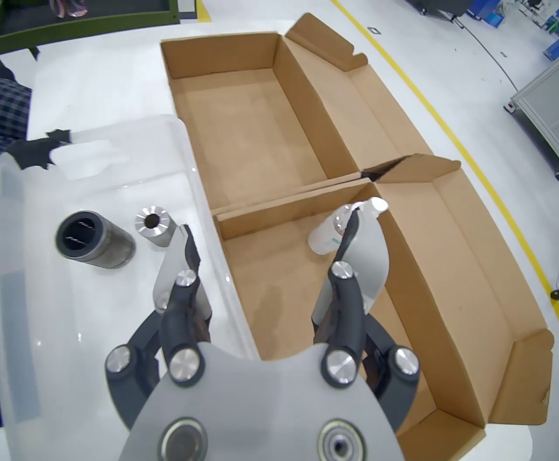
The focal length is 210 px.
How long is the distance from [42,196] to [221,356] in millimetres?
348

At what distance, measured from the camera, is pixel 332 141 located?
1.039ft

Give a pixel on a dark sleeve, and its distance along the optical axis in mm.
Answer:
[93,245], 203 mm

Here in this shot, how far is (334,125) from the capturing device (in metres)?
0.306

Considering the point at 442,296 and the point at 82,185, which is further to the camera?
the point at 82,185

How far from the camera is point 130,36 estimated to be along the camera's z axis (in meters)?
0.410

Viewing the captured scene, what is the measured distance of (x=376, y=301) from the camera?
11.60 inches

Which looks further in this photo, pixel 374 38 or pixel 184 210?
pixel 374 38

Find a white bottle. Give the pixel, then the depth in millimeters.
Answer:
[327,238], 248 millimeters

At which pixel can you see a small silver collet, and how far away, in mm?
[153,226], 247 mm

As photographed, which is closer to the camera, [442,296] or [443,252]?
[442,296]

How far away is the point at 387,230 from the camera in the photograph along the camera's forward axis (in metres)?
0.278

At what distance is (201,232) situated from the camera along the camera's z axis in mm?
294

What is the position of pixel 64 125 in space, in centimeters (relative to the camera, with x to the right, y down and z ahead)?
(-33.8, -16.1, 32.1)

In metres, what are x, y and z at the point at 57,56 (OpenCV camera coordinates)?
(-0.425, -0.335, 0.369)

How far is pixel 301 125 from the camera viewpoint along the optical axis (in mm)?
381

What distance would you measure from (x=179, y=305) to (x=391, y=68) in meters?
2.276

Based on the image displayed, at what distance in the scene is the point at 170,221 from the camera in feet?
0.805

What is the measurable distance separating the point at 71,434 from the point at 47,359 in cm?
8.6

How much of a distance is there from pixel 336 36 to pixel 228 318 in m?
0.556
